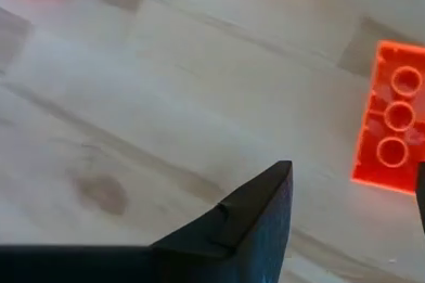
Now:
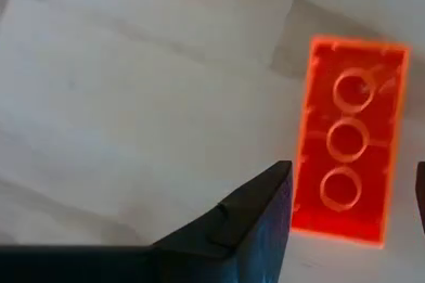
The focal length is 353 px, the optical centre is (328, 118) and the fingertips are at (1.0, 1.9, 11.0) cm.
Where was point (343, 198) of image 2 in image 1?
[394, 158]
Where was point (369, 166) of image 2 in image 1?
[415, 136]
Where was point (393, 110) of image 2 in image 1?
out of view
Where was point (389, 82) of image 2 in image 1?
out of view
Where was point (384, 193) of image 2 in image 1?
out of view
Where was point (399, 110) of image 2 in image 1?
out of view
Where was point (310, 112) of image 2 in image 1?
[373, 94]
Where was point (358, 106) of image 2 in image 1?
[409, 93]
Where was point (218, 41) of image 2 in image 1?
[299, 43]
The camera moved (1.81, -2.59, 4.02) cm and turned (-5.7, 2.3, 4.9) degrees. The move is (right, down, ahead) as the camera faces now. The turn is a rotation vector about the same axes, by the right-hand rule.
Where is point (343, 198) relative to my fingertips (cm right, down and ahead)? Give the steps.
In image 1: (394, 158)
Lens distortion: small
Corrected for the turn = (394, 158) rotated by (5.7, -2.3, -4.9) degrees = (381, 118)
Shift in y = 118 - 198 = -80 px
Pixels from centre = 118 - 118 = 0 px
Depth = (focal length * move down - pixels from centre * move ahead) / shift = (353 * (-2.59) - 0 * 4.02) / (-80) = (-914.27 - 0) / (-80) = -914.27 / (-80) = 11.4 cm
Right of the camera = (x - centre x) * depth / focal length = (343 - 328) * 11.4 / 353 = 0.5 cm
Down from the camera = (y - centre y) * depth / focal length = (198 - 118) * 11.4 / 353 = 2.6 cm
From the fingertips = (right, down, depth) - fingertips = (0.5, 2.6, 11.4) - (1.0, 1.9, 11.0) = (-0.5, 0.7, 0.4) cm
Is that point where the fingertips would close? yes
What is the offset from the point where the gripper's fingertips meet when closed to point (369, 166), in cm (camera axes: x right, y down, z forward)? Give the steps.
In image 1: (415, 136)
Lens distortion: small
Corrected for the turn = (415, 136) rotated by (5.7, -2.3, -4.9) degrees = (400, 94)
Shift in y = 94 - 166 = -72 px
Pixels from centre = 94 - 118 = -24 px
Depth = (focal length * move down - pixels from centre * move ahead) / shift = (353 * (-2.59) - (-24) * 4.02) / (-72) = (-914.27 - (-96.48)) / (-72) = -817.79 / (-72) = 11.4 cm
Right of the camera = (x - centre x) * depth / focal length = (369 - 328) * 11.4 / 353 = 1.3 cm
Down from the camera = (y - centre y) * depth / focal length = (166 - 118) * 11.4 / 353 = 1.6 cm
From the fingertips = (right, down, depth) - fingertips = (1.3, 1.6, 11.4) - (1.0, 1.9, 11.0) = (0.3, -0.3, 0.4) cm
Is that point where the fingertips would close? maybe
